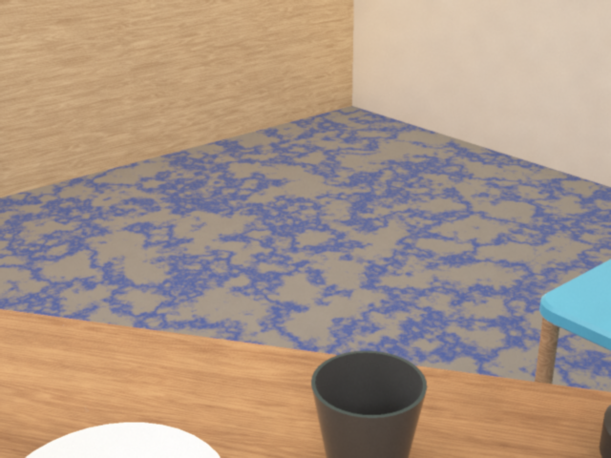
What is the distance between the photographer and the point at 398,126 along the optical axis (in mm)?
3653

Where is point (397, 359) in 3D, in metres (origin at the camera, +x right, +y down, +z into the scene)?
(0.071, 0.101, 0.665)

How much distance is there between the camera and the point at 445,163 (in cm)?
323.7

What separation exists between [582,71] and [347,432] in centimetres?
262.6

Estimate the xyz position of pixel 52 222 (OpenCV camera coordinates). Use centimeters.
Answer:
(-81.8, -2.0, 277.1)

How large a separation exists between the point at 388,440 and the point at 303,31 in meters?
3.15

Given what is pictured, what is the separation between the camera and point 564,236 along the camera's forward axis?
264.8 centimetres

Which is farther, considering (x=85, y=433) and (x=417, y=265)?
(x=417, y=265)

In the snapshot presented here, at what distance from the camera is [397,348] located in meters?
2.08

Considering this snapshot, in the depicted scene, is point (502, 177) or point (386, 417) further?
point (502, 177)

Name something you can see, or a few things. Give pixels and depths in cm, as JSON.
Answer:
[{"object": "cup", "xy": [368, 395], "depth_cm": 68.2}]

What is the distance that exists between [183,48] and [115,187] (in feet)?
2.02

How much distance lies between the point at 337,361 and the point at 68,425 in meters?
0.24

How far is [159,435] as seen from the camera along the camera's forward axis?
65.7cm

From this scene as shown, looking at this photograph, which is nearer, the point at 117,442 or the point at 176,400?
the point at 117,442

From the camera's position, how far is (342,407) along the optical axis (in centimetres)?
67.9

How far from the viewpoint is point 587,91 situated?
2.98 m

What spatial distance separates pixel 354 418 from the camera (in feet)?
1.97
